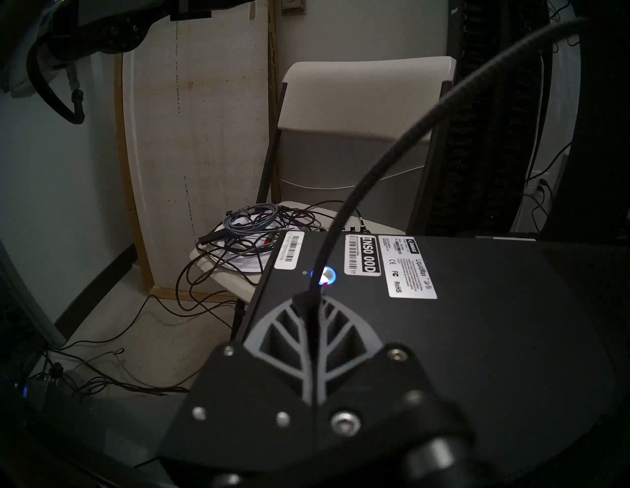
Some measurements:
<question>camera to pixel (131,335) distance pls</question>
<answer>852 mm</answer>
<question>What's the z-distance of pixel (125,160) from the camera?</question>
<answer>851 mm</answer>
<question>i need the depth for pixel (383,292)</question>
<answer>149 mm</answer>
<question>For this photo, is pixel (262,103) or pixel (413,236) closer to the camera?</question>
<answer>pixel (413,236)</answer>
